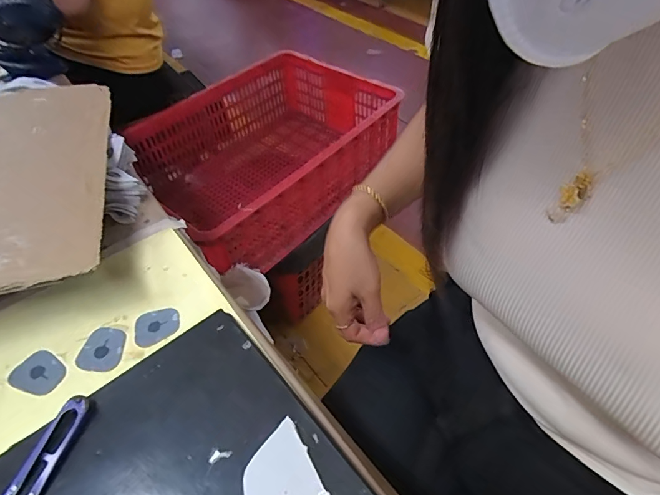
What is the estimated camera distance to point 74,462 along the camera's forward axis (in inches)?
10.90

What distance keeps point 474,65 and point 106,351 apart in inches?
13.60

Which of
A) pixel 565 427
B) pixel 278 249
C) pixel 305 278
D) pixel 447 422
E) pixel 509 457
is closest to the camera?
pixel 565 427

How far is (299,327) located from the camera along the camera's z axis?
1.208m

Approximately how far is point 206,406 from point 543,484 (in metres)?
0.268

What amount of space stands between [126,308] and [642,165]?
385 millimetres

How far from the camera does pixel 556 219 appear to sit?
213 mm

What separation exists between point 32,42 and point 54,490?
29.69 inches

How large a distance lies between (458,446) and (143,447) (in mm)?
256

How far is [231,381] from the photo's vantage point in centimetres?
31.7

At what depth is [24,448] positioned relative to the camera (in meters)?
0.293

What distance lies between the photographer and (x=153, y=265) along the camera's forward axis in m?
0.416

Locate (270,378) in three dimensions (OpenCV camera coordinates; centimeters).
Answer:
(-4.3, 9.5, 31.3)

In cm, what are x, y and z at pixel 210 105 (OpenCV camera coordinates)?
(-29.8, -35.5, 107.0)

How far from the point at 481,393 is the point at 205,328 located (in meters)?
0.236

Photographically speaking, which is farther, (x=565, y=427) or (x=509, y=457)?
(x=509, y=457)

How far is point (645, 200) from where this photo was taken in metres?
0.186

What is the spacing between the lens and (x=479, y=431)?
0.356 meters

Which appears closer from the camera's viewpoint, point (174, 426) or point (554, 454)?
point (174, 426)

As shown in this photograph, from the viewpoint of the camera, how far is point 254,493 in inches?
10.33

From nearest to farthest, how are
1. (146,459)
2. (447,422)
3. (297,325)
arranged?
(146,459), (447,422), (297,325)

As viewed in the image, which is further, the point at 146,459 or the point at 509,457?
the point at 509,457

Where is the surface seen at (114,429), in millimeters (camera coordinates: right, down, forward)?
(-146, 124, 291)
